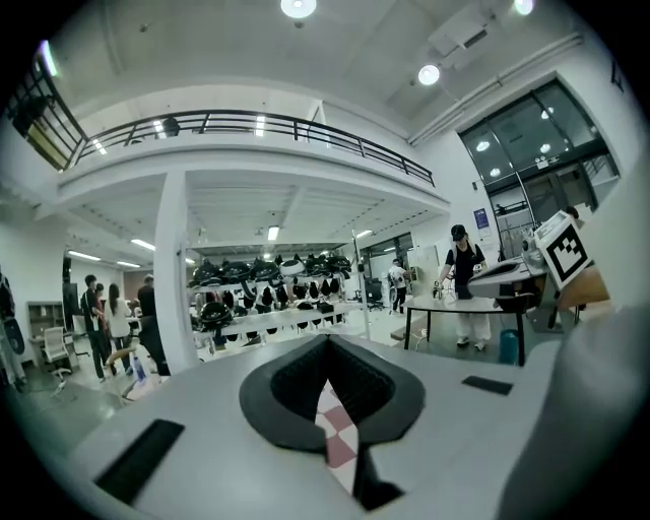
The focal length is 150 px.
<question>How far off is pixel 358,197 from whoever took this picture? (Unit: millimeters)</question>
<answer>Estimated at 2999 millimeters.</answer>
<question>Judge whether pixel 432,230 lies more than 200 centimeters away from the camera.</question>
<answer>Yes.</answer>
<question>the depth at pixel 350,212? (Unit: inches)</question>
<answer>It's 145.0 inches away.</answer>
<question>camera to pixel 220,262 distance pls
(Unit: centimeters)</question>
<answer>It's roughly 181.6 centimeters from the lens.</answer>
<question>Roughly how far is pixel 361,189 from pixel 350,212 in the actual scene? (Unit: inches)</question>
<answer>I get 60.6 inches.</answer>
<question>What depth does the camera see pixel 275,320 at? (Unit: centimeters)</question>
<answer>Approximately 157.6 centimeters.</answer>
